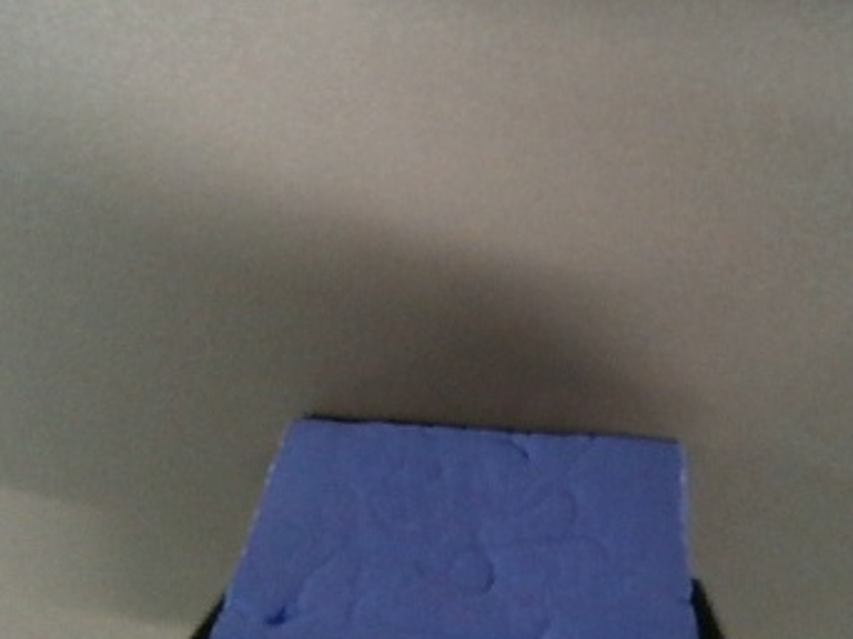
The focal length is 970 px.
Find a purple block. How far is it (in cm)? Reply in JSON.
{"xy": [457, 612], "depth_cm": 12.2}
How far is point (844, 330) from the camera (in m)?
0.137
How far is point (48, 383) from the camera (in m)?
0.152
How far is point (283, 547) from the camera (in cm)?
12.9
